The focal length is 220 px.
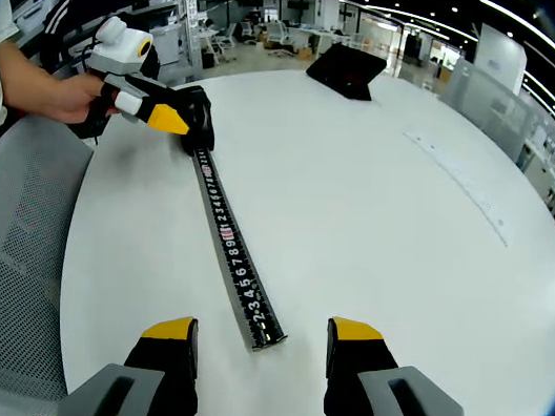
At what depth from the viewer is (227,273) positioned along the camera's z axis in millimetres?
180

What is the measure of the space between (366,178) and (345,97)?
29.8 centimetres

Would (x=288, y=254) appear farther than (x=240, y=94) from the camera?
No

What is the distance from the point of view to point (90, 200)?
0.23m

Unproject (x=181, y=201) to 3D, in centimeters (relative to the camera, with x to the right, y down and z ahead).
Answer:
(-10.7, -0.8, 23.3)

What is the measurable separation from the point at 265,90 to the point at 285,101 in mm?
77

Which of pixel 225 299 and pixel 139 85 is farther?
pixel 139 85

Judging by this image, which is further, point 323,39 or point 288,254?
point 323,39

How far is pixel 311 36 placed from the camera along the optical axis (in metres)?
3.69

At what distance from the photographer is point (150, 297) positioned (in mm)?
157

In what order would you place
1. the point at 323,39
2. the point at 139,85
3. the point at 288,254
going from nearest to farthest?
the point at 288,254 < the point at 139,85 < the point at 323,39

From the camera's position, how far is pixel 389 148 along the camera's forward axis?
32.7 cm

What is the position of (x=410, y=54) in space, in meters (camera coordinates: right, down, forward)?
(3.398, -3.811, 3.817)

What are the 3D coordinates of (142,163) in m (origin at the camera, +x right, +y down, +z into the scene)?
(-0.197, -0.067, 0.280)

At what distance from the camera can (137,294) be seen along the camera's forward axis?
157 millimetres

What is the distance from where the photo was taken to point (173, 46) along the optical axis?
35.69 inches

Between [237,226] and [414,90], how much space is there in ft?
2.77

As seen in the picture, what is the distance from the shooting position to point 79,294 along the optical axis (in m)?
0.14

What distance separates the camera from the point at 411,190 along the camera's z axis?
0.27m

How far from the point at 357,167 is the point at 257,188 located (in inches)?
5.56

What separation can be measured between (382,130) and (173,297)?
0.41 meters

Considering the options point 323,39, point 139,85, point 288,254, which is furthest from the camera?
point 323,39

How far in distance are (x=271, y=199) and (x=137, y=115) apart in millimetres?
181
